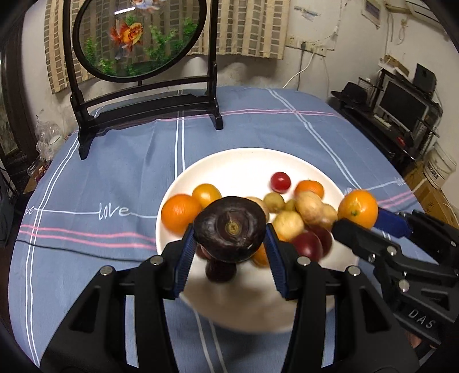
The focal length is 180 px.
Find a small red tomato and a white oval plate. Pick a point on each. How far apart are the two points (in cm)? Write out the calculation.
Small red tomato: pixel (281, 183), depth ≈ 24.1 cm
White oval plate: pixel (249, 305), depth ≈ 15.0 cm
Difference across the image ≈ 13.7 cm
Depth difference = 24.1 − 15.0 = 9.1 cm
Total distance = √(difference across the image² + depth difference²) = √(13.7² + 9.1²) = 16.4 cm
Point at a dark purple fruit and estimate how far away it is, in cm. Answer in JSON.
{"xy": [220, 272], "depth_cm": 15.7}
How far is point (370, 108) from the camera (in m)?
0.89
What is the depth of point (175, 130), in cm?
37.7
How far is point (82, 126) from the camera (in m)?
0.30
